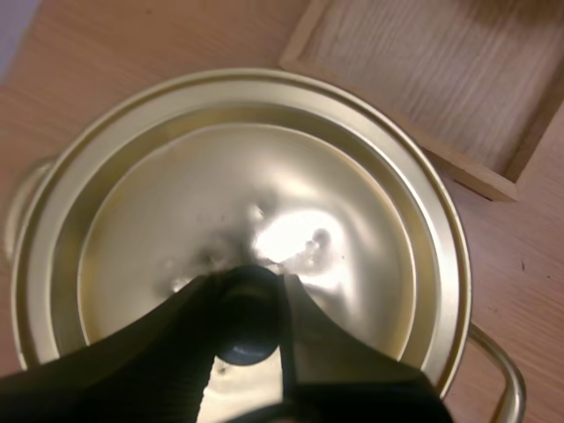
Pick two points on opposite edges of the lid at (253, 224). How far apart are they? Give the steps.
Physical size ≈ 17.2 cm
Opposite edges: (30, 209), (464, 239)
Size in pixels = √((464 − 30)² + (239 − 209)²) = 435 px
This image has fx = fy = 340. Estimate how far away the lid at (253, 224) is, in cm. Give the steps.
Distance from the camera = focal length × physical size ÷ size in pixels = 340 × 17.2 ÷ 435 = 13.4 cm
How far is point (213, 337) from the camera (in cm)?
11.7
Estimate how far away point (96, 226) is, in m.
0.144
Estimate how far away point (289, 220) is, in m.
0.148
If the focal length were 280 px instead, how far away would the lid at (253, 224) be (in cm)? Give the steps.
Distance from the camera = focal length × physical size ÷ size in pixels = 280 × 17.2 ÷ 435 = 11.1 cm
